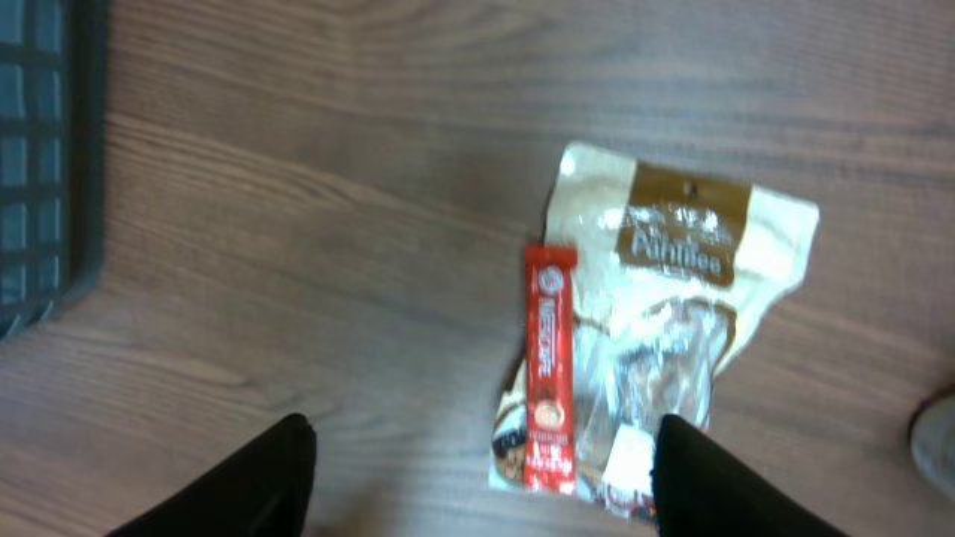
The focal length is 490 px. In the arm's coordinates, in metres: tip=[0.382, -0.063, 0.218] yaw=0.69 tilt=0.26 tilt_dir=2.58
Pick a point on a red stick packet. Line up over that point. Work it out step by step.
Red stick packet: pixel (548, 475)
Going straight down, the gripper lands at: (507, 249)
Gap right in the image ≈ 0.030 m
Gap up in the image ≈ -0.139 m
Image right, in the arm's axes = (cos(yaw), sin(yaw)) = (cos(0.69), sin(0.69)) = (0.771, 0.637)
Image up, in the arm's axes = (-sin(yaw), cos(yaw)) = (-0.637, 0.771)
Move = gap right × image right + gap up × image up = 0.030 × (0.771, 0.637) + (-0.139) × (-0.637, 0.771) = (0.112, -0.088) m
Target = tip + move = (0.382, -0.063) + (0.112, -0.088) = (0.494, -0.151) m
Length of the move = √(0.112² + (-0.088)²) = 0.142 m
Lined up before moving (within 0.02 m)? 0.142 ≥ 0.02, so no
